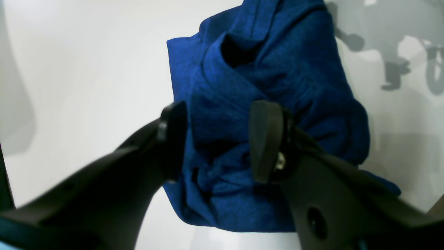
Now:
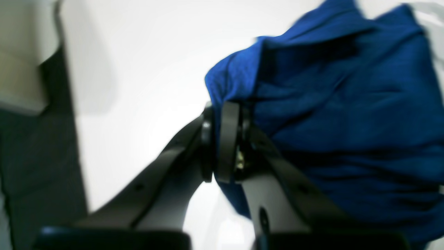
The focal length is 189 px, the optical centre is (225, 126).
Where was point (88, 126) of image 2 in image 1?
[11, 169]
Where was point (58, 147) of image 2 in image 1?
out of view
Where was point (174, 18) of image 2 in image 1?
[82, 34]
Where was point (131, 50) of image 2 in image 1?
[43, 76]
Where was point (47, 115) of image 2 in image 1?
out of view
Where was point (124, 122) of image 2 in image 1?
[49, 157]
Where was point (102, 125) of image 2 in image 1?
[26, 164]
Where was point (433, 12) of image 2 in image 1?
out of view
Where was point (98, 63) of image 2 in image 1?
[11, 97]
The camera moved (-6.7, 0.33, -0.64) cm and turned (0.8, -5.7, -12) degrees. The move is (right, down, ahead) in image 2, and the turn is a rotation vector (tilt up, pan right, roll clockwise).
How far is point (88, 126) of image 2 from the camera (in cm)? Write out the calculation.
Same point in image 1: (11, 169)
Lens distortion: too large to triangulate
Estimated depth ≈ 30.0 cm
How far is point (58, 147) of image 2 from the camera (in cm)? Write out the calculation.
Same point in image 1: out of view, so can't triangulate
Estimated depth ≈ 30.7 cm
